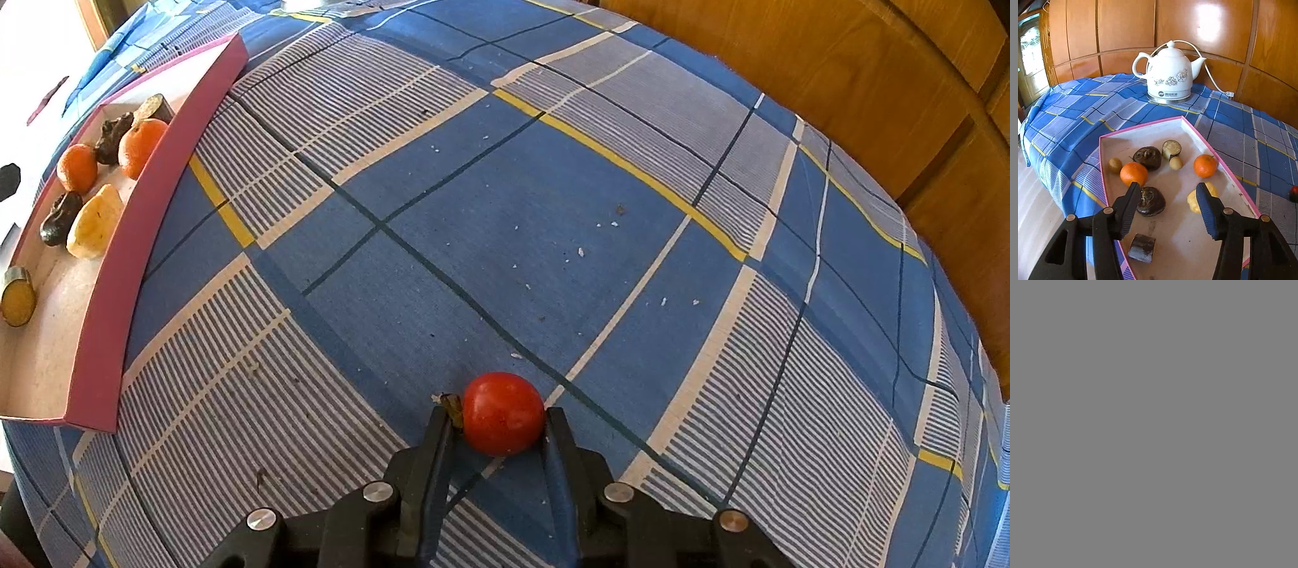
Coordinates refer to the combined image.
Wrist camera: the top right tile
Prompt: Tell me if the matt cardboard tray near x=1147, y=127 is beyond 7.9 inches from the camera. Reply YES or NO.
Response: YES

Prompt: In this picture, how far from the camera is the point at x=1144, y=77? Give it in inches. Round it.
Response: 16

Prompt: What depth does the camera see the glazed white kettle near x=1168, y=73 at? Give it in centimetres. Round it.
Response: 34

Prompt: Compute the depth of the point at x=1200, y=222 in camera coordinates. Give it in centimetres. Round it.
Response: 16

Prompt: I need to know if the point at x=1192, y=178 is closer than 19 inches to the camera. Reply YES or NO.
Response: YES

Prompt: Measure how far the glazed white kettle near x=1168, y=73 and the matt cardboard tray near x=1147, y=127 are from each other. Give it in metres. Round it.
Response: 0.18

